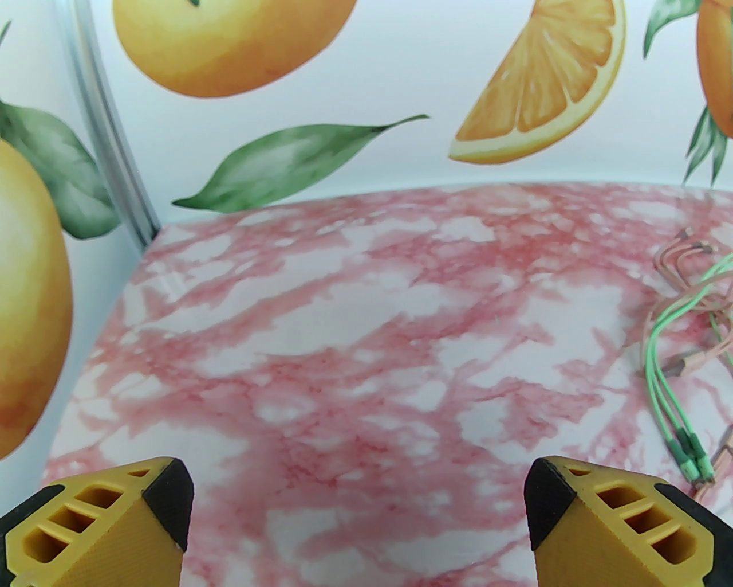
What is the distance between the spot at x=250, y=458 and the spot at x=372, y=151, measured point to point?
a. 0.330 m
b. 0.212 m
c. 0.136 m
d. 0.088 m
a
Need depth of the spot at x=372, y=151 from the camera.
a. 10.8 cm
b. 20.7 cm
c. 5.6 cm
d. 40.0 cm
d
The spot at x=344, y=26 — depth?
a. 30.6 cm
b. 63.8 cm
a
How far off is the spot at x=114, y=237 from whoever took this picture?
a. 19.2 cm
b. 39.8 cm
b
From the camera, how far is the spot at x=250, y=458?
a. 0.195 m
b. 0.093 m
a
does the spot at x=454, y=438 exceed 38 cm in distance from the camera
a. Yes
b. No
b
